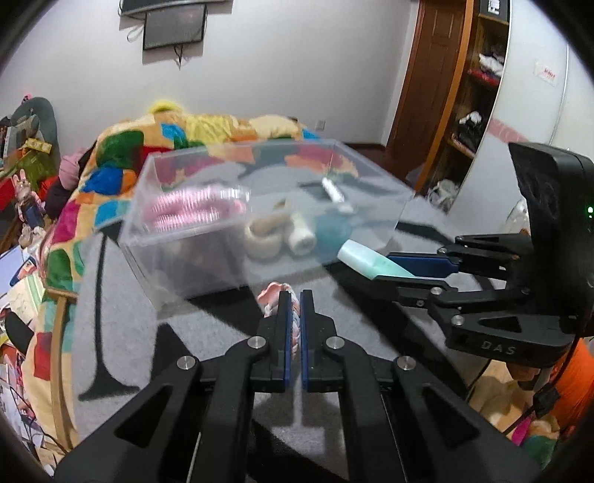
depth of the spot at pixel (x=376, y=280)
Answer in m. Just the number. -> 0.147
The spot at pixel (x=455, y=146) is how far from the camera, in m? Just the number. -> 1.090
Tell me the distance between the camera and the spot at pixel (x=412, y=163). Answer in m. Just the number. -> 1.976
